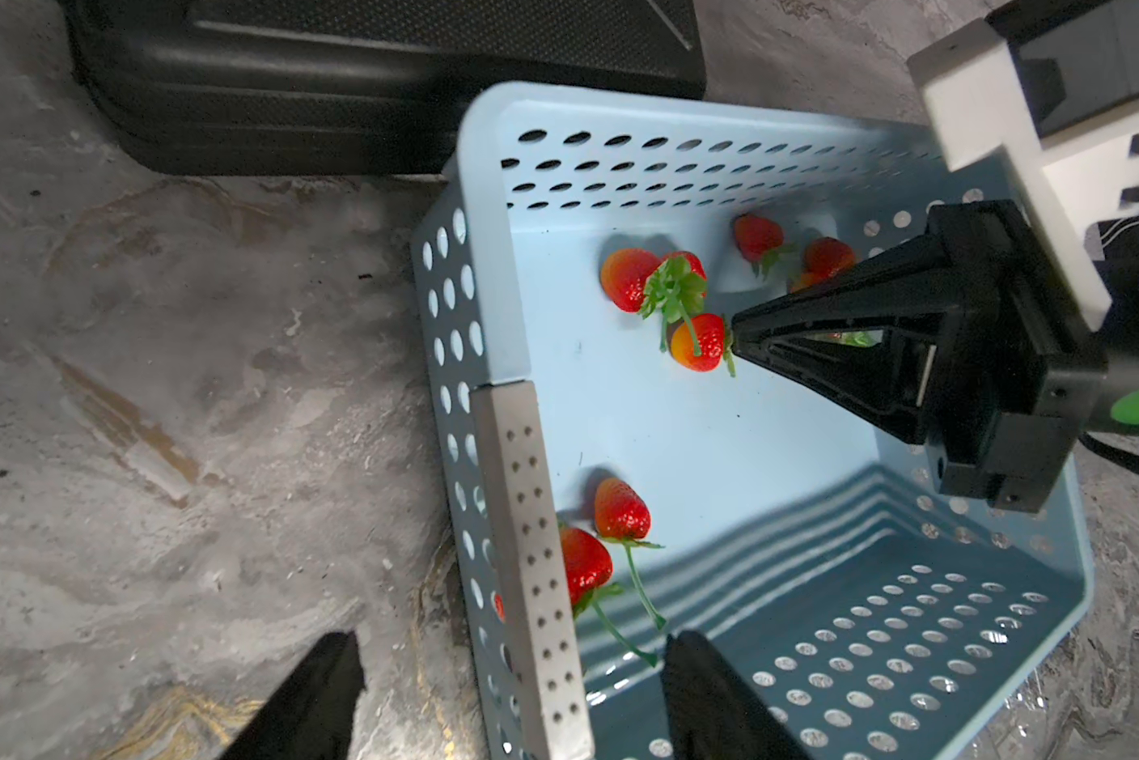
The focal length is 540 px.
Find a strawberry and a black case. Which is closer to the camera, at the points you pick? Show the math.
Strawberry: at (709, 325), depth ≈ 25.2 cm
Black case: at (289, 38), depth ≈ 12.4 cm
Depths: 12.4 < 25.2
Closer: black case
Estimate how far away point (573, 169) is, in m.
0.172
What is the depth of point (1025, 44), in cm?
16.0
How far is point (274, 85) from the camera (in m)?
0.127
